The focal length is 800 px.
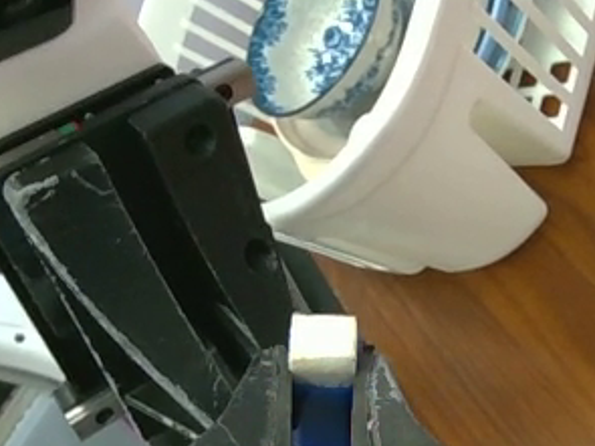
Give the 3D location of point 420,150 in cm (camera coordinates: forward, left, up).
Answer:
(35.8, -5.5, 3.2)

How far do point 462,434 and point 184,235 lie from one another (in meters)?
0.295

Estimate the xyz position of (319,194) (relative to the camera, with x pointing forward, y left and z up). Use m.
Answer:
(0.347, -0.010, 0.012)

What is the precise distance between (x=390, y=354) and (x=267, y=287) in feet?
1.053

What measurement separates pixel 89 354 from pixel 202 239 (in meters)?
0.053

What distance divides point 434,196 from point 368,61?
104mm

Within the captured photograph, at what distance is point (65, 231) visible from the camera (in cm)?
18.0

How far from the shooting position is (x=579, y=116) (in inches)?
17.42

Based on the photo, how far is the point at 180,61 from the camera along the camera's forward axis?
0.616 metres

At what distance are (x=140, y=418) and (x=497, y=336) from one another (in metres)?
0.273

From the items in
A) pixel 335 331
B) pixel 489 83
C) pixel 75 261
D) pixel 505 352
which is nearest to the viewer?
pixel 335 331

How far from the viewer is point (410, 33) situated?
13.15 inches

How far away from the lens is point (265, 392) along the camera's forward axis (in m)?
0.117

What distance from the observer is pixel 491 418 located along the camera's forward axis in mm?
427

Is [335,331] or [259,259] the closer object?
[335,331]

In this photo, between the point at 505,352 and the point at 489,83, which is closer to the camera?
the point at 489,83

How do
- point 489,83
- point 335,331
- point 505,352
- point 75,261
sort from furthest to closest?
point 505,352 > point 489,83 > point 75,261 > point 335,331

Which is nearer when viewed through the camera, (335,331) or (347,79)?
(335,331)

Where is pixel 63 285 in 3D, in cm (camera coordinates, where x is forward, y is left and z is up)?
(19.2, 5.6, -1.5)

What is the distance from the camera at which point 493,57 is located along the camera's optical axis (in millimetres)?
458

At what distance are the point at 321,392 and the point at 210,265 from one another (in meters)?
0.072

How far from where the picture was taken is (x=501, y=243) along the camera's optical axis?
0.433 metres

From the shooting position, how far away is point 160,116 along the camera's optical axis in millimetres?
188
